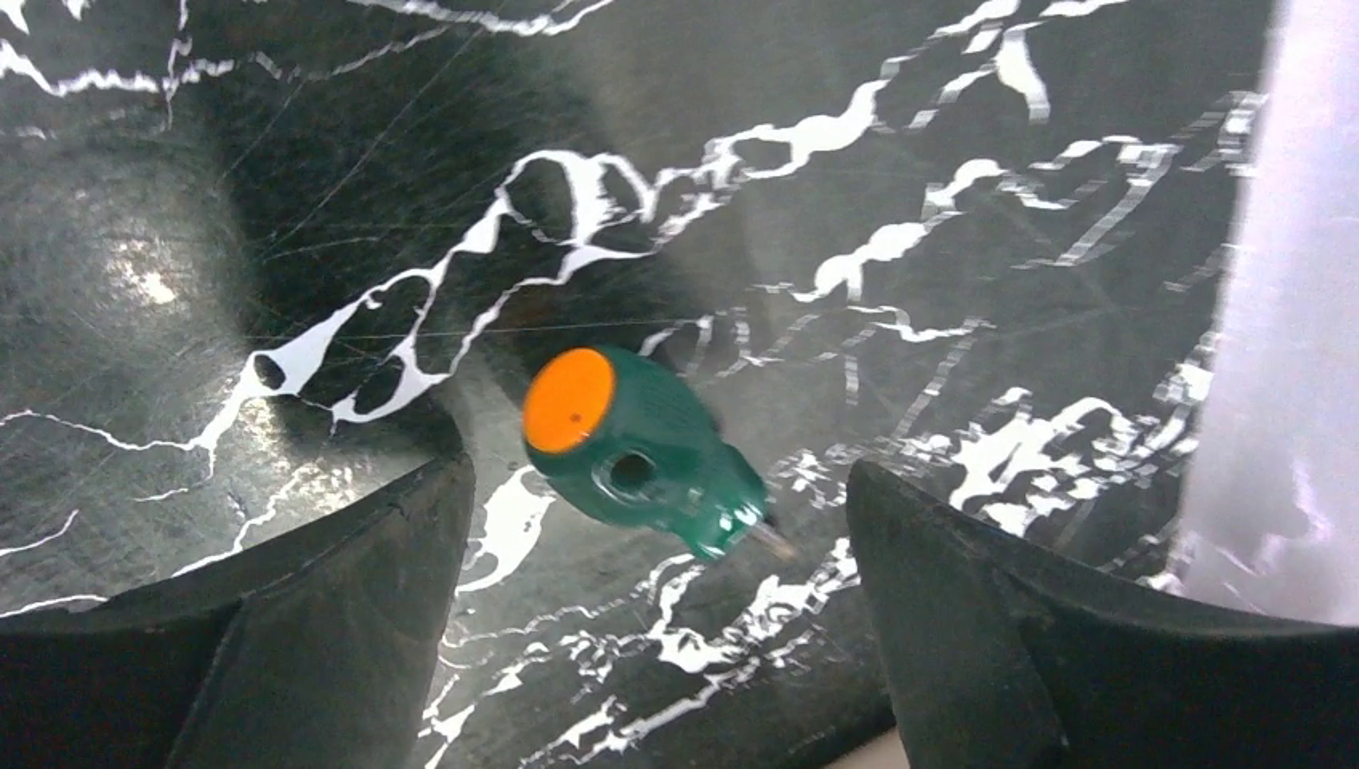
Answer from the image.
Query: Length of the green screwdriver? Tell me briefly.
Result: Measured along its longest side, the green screwdriver is about 5.6 centimetres.
Query: For a two-finger grasp, how wide is the green screwdriver? Tell me briefly.
Result: To fit around the green screwdriver, the fingers should spread 2.9 centimetres.
Query: the depth at the green screwdriver? Tell me briefly.
Result: Relative to the camera, the green screwdriver sits at a depth of 12.8 centimetres.
